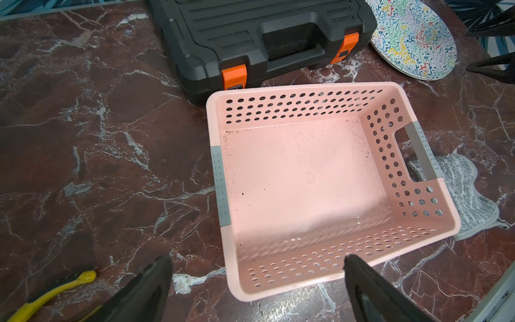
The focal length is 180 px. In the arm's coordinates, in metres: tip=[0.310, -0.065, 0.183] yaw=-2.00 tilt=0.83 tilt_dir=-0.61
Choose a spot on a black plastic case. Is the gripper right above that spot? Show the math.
Black plastic case: pixel (278, 36)
Where the gripper would land: (234, 242)
Gap right in the picture ~ 0.054 m
Gap up in the picture ~ 0.290 m
Picture right, in the arm's axes = (cos(yaw), sin(yaw)) = (cos(-2.00), sin(-2.00)) = (-0.416, -0.909)
Picture up, in the arm's axes = (-sin(yaw), cos(yaw)) = (0.909, -0.416)
Move = gap right * picture right + gap up * picture up = 0.054 * (-0.416, -0.909) + 0.290 * (0.909, -0.416) = (0.241, -0.170) m
Goal = tip + move = (0.310, -0.065) + (0.241, -0.170) = (0.551, -0.235) m
Distance to move = sqrt(0.241**2 + (-0.170)**2) = 0.295 m
Lined up (within 0.02 m)? 0.295 >= 0.02, so no
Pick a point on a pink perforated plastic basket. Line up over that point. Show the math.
Pink perforated plastic basket: pixel (319, 196)
Where the gripper would land: (234, 242)
Gap right in the picture ~ 0.133 m
Gap up in the picture ~ 0.062 m
Picture right, in the arm's axes = (cos(yaw), sin(yaw)) = (cos(-2.00), sin(-2.00)) = (-0.416, -0.909)
Picture up, in the arm's axes = (-sin(yaw), cos(yaw)) = (0.909, -0.416)
Move = gap right * picture right + gap up * picture up = 0.133 * (-0.416, -0.909) + 0.062 * (0.909, -0.416) = (0.001, -0.147) m
Goal = tip + move = (0.310, -0.065) + (0.001, -0.147) = (0.311, -0.212) m
Distance to move = sqrt(0.001**2 + (-0.147)**2) = 0.147 m
Lined up already (within 0.02 m)? 0.147 >= 0.02, so no
